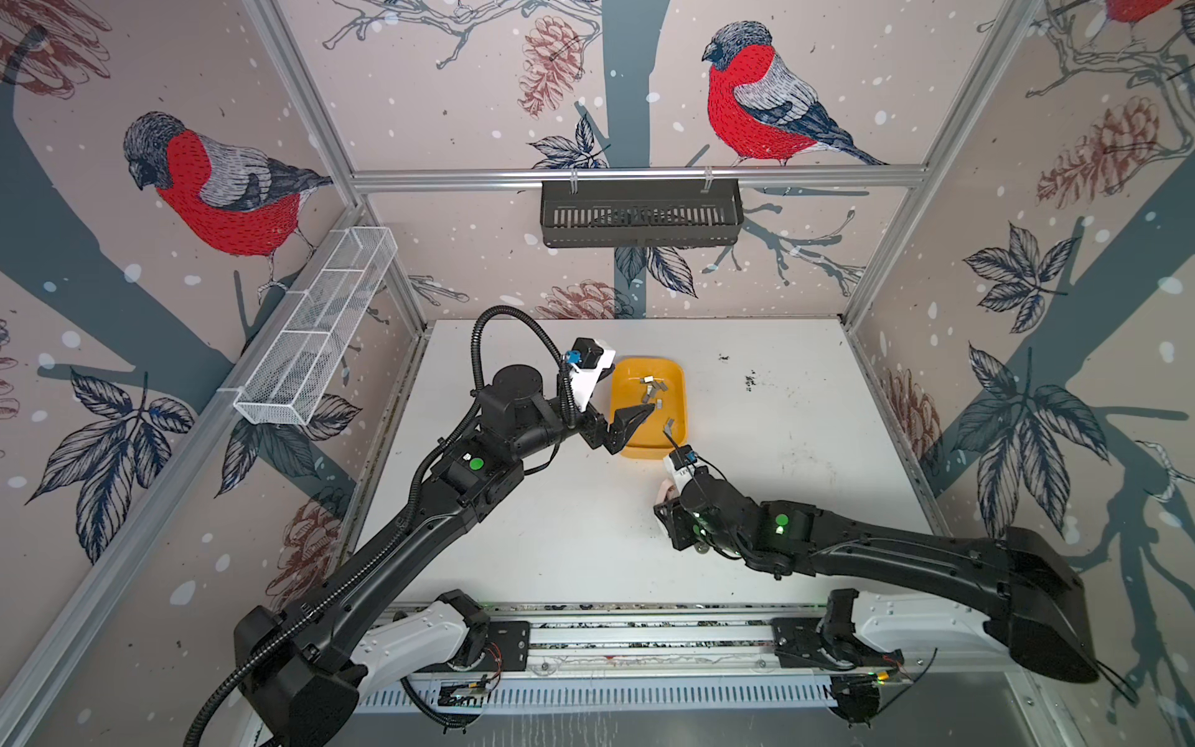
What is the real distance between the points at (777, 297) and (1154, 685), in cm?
90.8
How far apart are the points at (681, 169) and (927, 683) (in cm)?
100.3
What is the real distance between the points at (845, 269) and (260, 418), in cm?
126.0
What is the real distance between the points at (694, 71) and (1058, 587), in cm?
89.5
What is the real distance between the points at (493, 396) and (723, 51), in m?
0.74
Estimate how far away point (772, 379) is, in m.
1.11
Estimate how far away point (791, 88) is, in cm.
84.8
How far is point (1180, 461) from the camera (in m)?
0.53
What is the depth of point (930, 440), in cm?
96.2
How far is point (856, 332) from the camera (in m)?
1.26
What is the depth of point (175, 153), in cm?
60.0
